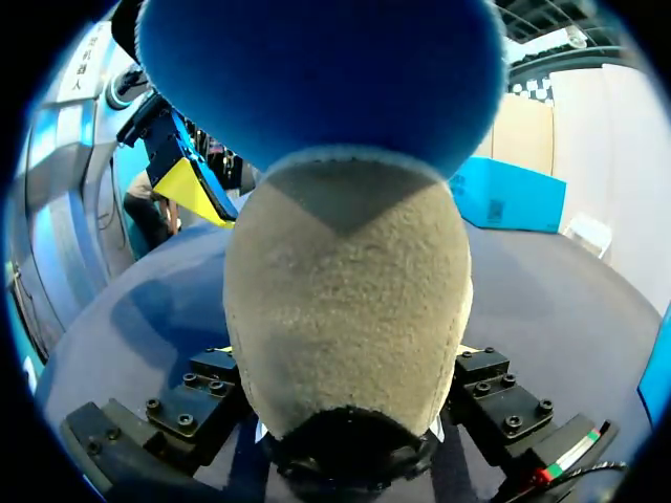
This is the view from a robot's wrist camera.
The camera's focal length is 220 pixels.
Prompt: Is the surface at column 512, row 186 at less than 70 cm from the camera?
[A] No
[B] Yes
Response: [B]

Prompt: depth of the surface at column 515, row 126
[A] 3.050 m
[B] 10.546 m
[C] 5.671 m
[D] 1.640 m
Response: [D]

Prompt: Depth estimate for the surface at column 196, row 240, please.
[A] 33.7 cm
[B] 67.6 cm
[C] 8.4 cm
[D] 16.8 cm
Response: [A]

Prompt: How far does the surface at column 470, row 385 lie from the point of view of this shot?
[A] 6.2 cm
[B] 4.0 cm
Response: [A]

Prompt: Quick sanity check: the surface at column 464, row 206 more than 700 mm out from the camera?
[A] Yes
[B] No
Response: [B]

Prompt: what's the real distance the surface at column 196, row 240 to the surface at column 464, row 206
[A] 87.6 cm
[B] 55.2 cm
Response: [B]

